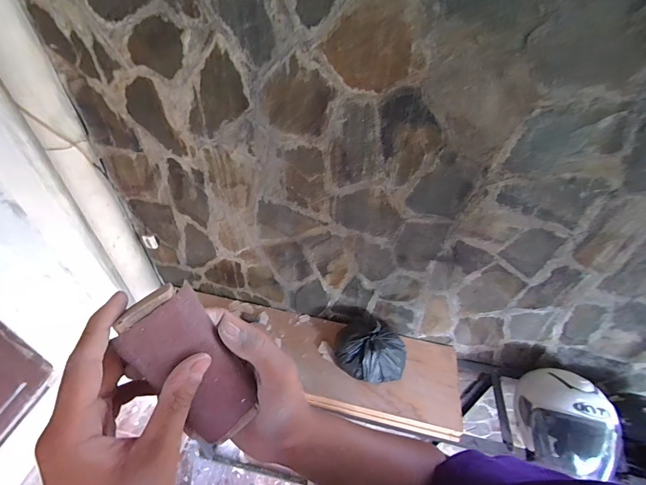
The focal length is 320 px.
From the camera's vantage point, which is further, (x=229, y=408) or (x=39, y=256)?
(x=39, y=256)

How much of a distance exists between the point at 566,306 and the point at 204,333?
1.174 meters

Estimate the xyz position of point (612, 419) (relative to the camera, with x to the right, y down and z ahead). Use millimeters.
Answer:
(882, 539, 975)

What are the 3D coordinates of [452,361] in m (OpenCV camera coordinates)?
(0.475, 0.438, 1.176)

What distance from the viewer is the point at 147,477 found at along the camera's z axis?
0.171m

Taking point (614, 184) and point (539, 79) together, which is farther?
point (614, 184)

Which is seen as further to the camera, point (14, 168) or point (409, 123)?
point (14, 168)

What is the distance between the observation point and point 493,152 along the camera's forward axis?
2.320ft

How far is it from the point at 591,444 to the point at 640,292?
0.508 metres

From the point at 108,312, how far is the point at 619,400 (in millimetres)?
1518

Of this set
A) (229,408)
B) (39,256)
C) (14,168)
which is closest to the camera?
(229,408)

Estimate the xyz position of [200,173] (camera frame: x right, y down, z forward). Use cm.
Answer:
(-35.1, -19.8, 92.0)

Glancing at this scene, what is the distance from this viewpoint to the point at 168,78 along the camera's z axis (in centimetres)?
75.1

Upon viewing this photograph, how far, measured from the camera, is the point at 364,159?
2.572ft

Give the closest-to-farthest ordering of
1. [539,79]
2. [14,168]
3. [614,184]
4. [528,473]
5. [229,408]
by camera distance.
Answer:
1. [229,408]
2. [539,79]
3. [614,184]
4. [14,168]
5. [528,473]

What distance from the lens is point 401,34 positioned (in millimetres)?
594

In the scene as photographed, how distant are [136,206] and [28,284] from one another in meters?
1.074

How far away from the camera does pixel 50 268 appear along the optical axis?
1595 mm

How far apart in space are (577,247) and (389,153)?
56.7 cm

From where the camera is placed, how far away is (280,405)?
227 millimetres

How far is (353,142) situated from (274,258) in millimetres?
498

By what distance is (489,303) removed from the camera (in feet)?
3.449

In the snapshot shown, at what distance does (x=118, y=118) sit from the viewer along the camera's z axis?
0.858 metres
